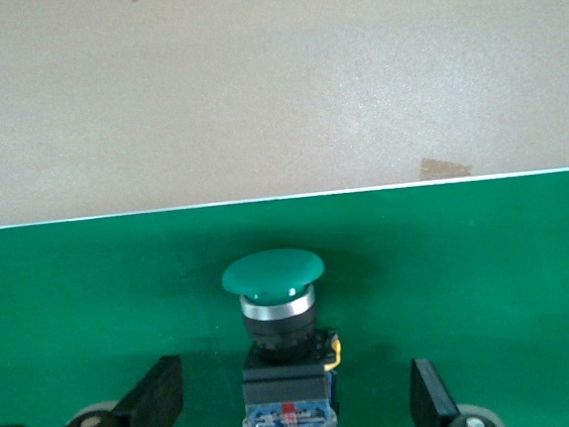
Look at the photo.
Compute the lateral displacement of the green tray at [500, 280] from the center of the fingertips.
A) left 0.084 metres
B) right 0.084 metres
B) right 0.084 metres
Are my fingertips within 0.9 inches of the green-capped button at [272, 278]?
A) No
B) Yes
A) No
